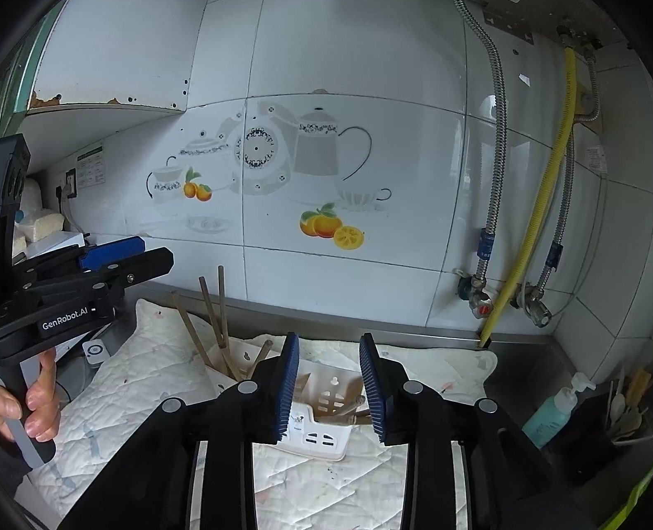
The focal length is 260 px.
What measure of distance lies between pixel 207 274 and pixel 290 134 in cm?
30.1

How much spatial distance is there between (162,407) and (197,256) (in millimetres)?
439

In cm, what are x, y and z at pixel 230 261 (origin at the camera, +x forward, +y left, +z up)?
(43.8, 17.3, 0.7)

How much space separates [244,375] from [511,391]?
1.754 feet

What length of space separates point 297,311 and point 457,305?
28.4cm

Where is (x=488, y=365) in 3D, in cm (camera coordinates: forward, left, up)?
(38.6, -30.9, -18.7)

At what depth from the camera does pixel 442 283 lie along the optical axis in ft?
1.274

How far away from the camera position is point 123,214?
440mm

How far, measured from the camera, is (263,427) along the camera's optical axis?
0.060 meters

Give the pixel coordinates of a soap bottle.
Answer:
[554, 408]

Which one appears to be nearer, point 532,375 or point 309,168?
point 309,168

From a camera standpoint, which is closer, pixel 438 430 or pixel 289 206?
pixel 438 430

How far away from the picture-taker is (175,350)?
1.471ft

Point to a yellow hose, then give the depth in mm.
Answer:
(537,210), 261 mm

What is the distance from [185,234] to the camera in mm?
432

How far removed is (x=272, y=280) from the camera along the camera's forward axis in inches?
17.27

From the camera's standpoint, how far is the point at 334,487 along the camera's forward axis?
243 millimetres

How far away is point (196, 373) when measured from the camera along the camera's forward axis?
0.405 m

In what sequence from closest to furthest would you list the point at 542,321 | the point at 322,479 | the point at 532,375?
the point at 322,479
the point at 542,321
the point at 532,375
